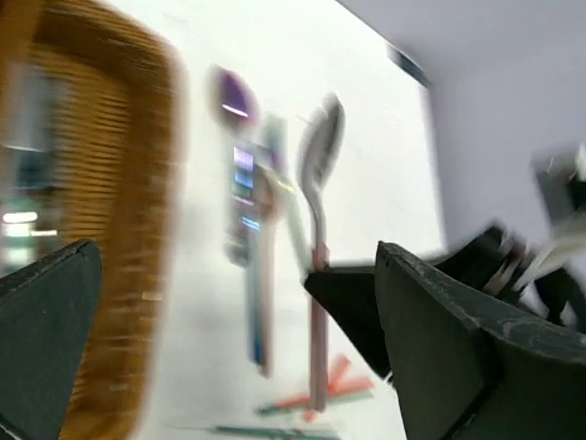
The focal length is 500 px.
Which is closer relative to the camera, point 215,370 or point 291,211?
point 215,370

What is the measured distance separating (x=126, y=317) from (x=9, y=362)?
241mm

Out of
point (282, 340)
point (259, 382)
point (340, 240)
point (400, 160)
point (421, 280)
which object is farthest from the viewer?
point (400, 160)

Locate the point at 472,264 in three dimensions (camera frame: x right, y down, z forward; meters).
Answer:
(0.093, 0.023, 0.267)

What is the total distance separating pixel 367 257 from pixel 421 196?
22.9 cm

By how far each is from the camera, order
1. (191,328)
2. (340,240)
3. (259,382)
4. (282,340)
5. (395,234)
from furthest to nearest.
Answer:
(395,234) > (340,240) > (282,340) > (259,382) > (191,328)

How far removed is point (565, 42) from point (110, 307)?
871 millimetres

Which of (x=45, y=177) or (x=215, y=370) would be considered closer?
(x=45, y=177)

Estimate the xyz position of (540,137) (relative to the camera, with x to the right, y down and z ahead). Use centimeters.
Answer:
(42.1, -14.2, 86.8)

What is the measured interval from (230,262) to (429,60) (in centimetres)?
64.7

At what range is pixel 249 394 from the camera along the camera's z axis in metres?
0.465

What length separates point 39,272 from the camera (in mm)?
109

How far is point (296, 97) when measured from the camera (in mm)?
599

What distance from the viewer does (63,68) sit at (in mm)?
347

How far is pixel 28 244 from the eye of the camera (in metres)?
0.308

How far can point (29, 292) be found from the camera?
101 millimetres

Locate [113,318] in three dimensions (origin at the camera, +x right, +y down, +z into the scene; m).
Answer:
(-0.122, 0.067, 0.330)

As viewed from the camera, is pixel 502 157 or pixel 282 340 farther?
pixel 502 157

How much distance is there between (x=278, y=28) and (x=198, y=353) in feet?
1.288

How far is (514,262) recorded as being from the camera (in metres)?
0.269

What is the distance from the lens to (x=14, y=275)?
0.107 m

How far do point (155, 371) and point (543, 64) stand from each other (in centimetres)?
83.1

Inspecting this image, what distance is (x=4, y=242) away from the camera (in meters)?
0.295
